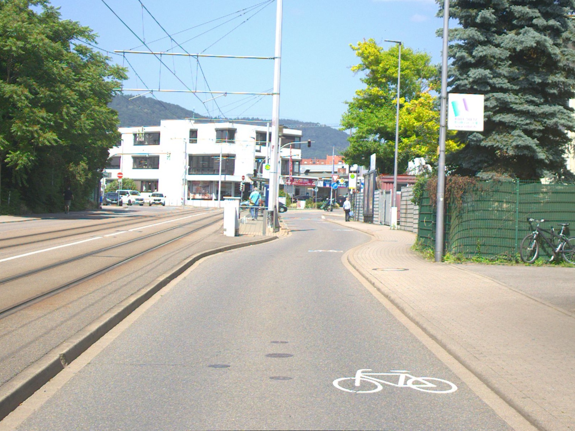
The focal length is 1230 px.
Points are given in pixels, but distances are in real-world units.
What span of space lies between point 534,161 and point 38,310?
23162mm

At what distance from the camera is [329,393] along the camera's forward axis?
31.3 ft

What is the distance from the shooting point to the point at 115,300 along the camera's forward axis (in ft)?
52.8

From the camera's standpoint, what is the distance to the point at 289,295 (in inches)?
748

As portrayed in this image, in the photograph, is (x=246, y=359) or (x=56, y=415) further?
(x=246, y=359)

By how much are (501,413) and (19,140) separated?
58535mm

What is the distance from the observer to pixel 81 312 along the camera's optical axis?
1441 centimetres

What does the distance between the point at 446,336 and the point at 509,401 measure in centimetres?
399

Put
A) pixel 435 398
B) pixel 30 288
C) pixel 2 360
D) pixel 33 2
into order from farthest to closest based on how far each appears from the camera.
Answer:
pixel 33 2 > pixel 30 288 > pixel 2 360 > pixel 435 398

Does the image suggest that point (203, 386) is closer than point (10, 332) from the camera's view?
Yes

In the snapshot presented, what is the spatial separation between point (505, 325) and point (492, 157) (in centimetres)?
2116

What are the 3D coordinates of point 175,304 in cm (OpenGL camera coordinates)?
(-156, -124, -1725)

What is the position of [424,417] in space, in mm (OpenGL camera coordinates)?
(961, -1414, -8657)

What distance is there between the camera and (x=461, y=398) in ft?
31.2

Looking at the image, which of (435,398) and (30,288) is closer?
(435,398)

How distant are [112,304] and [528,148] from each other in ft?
68.0

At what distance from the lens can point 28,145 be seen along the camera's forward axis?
67482 millimetres

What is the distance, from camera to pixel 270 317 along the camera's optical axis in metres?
15.5

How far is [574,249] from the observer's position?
27286mm

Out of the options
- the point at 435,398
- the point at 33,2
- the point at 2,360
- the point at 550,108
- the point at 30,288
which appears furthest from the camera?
the point at 33,2

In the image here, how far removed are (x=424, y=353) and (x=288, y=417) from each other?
3821mm

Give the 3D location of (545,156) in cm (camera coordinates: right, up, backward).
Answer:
(723, 164, -3453)

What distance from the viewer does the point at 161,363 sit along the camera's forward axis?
11.2m
